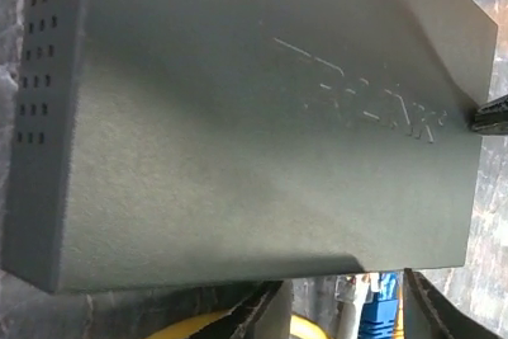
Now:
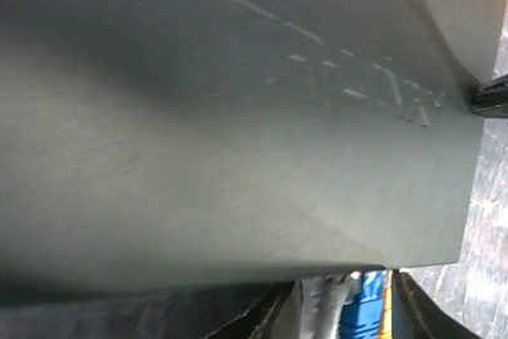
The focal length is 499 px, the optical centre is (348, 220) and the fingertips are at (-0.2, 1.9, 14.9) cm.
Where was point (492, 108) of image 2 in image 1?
[490, 126]
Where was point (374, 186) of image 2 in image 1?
[389, 195]
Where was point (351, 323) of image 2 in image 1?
[371, 320]
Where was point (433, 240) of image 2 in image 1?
[441, 244]
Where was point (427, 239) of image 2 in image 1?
[436, 243]
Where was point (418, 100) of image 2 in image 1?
[424, 120]
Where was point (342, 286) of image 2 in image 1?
[362, 285]
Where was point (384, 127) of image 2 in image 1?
[396, 144]
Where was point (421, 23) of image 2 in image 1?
[424, 53]
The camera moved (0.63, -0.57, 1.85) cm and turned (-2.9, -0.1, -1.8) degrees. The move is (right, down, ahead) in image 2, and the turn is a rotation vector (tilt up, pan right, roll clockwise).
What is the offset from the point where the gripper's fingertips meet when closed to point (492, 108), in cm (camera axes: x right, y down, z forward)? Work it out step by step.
In image 1: (490, 126)
Lens distortion: small
Without the rotation = (490, 126) rotated by (2.9, 0.1, 1.8) degrees = (496, 104)
Parallax in x = 496 - 492 = 4 px, too small to triangulate
Depth ~ 16.2 cm
Right of the camera = (x - centre x) * depth / focal length = (492 - 348) * 16.2 / 499 = 4.7 cm
Down from the camera = (y - centre y) * depth / focal length = (108 - 220) * 16.2 / 499 = -3.6 cm
Offset = (right, down, depth) - fingertips = (4.7, -3.6, 16.2) - (-0.2, 1.9, 14.9) = (4.9, -5.5, 1.3) cm
Between the fingers? no
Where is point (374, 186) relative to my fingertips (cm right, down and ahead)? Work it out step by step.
In image 1: (389, 195)
Lens distortion: small
Without the rotation = (389, 195) rotated by (2.9, 0.1, 1.8) degrees = (391, 171)
Parallax in x = 391 - 374 = 17 px
Pixels from centre = 391 - 348 = 43 px
Depth = (focal length * move right - pixels from centre * move ahead) / parallax = (499 * 0.63 - 43 * 1.85) / 17 = (314.37 - 79.55) / 17 = 234.82 / 17 = 13.8 cm
Right of the camera = (x - centre x) * depth / focal length = (374 - 348) * 13.8 / 499 = 0.7 cm
Down from the camera = (y - centre y) * depth / focal length = (186 - 220) * 13.8 / 499 = -0.9 cm
Offset = (right, down, depth) - fingertips = (0.7, -0.9, 13.8) - (-0.2, 1.9, 14.9) = (0.9, -2.8, -1.1) cm
Between the fingers? no
